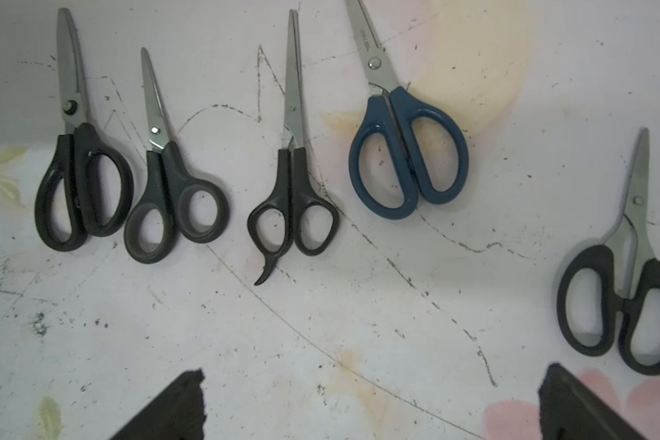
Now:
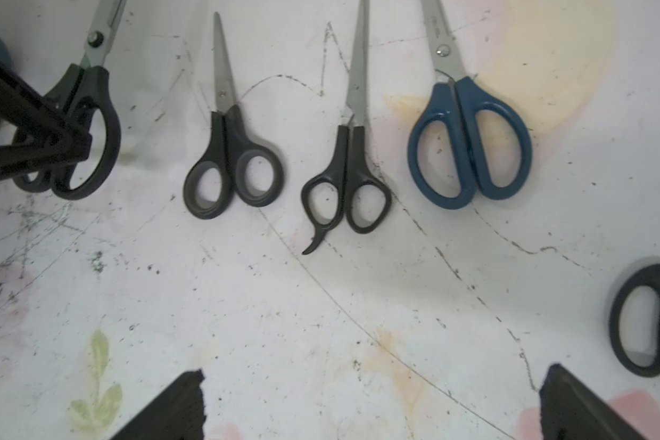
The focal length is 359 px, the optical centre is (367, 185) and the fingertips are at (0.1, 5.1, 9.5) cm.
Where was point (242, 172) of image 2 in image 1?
[185, 209]
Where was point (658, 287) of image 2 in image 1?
[598, 268]
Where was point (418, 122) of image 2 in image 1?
[357, 136]
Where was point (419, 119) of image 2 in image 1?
[357, 133]
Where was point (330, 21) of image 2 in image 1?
[261, 44]
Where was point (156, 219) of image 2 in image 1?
[99, 270]
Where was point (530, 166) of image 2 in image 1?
[469, 167]
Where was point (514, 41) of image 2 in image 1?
[442, 46]
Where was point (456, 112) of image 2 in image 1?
[392, 122]
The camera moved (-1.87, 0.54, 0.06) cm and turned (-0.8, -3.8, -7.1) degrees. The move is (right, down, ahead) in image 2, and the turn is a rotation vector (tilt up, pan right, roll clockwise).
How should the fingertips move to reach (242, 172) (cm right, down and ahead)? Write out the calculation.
Same point in image 1: (185, 209)
Lens distortion: small
With the camera's turn undone = (185, 209) rotated by (0.8, 3.8, 7.1) degrees = (213, 183)
Disparity in x = 213 − 242 = -29 px
Pixels from centre = 213 − 367 = -154 px
Depth = (focal length × move right − pixels from centre × move ahead) ÷ disparity = (359 × (-1.87) − (-154) × 0.06) ÷ (-29) = (-671.33 − (-9.24)) ÷ (-29) = -662.09 ÷ (-29) = 22.8 cm
Right of the camera = (x − centre x) × depth ÷ focal length = (242 − 367) × 22.8 ÷ 359 = -7.9 cm
Down from the camera = (y − centre y) × depth ÷ focal length = (172 − 185) × 22.8 ÷ 359 = -0.8 cm
From the fingertips = (right, down, depth) − fingertips = (-7.9, -0.8, 22.8) − (0.1, 5.1, 9.5) = (-8.0, -5.9, 13.3) cm
If I closed now, would that point be between the fingertips? no
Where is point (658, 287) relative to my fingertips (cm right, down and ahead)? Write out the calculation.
Same point in image 1: (598, 268)
Lens distortion: small
With the camera's turn undone = (598, 268) rotated by (0.8, 3.8, 7.1) degrees = (620, 297)
Disparity in x = 620 − 658 = -38 px
Pixels from centre = 620 − 367 = 253 px
Depth = (focal length × move right − pixels from centre × move ahead) ÷ disparity = (359 × (-1.87) − 253 × 0.06) ÷ (-38) = (-671.33 − 15.18) ÷ (-38) = -686.51 ÷ (-38) = 18.1 cm
Right of the camera ≈ 14.7 cm
Down from the camera ≈ 4.8 cm
From the fingertips = (right, down, depth) − fingertips = (14.7, 4.8, 18.1) − (0.1, 5.1, 9.5) = (14.6, -0.3, 8.6) cm
If I closed now, would that point be between the fingertips? no
